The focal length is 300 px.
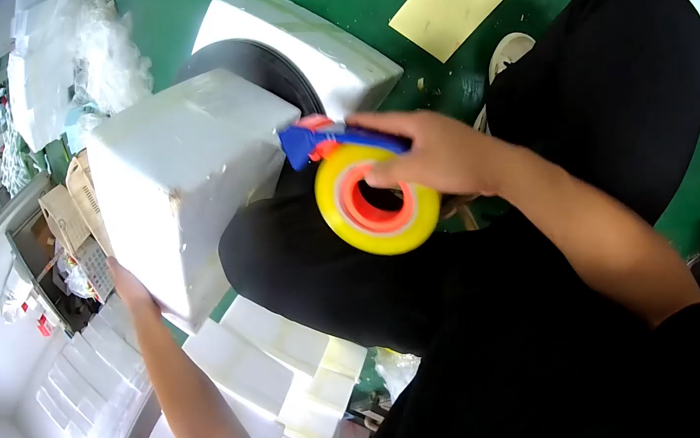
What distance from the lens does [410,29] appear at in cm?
54.4

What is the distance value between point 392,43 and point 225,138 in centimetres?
45.3

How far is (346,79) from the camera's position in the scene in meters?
0.405

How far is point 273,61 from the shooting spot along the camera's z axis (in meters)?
0.405

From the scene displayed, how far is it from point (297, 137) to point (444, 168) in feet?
0.461

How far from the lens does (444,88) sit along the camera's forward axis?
0.593m

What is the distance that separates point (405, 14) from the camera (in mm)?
528

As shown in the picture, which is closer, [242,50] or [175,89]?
[175,89]

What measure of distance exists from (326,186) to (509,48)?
466 millimetres

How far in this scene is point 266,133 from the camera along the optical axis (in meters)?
0.346

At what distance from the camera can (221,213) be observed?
13.50 inches

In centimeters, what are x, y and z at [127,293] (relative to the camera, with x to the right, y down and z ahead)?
(-35.7, 10.4, 37.4)

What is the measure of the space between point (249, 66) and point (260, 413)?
80.8 cm

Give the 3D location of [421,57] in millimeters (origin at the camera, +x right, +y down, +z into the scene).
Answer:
(141, -348, 569)

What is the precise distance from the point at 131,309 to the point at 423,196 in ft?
1.477

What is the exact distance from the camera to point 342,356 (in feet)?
3.962

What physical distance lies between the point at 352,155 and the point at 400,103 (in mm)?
428

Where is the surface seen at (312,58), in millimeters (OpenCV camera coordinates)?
(-61, -235, 400)

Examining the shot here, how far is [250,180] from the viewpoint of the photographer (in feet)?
1.225
